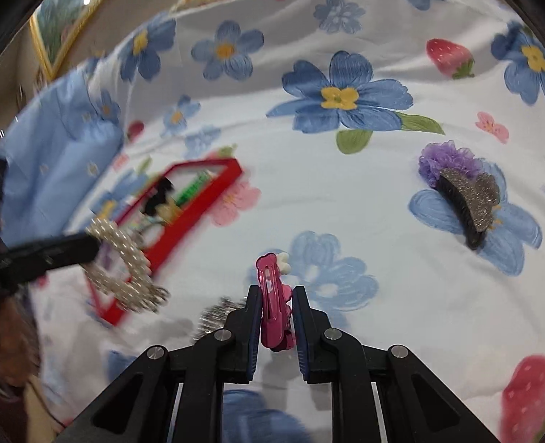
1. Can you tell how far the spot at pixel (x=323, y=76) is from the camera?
40.1 centimeters.
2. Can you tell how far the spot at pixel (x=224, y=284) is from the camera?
20.5 centimeters.
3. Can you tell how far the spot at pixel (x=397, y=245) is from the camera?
17.2 centimeters.
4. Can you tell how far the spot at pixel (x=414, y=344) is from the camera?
11.4 centimeters.
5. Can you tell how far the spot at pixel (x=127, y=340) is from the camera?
18.2 centimeters.
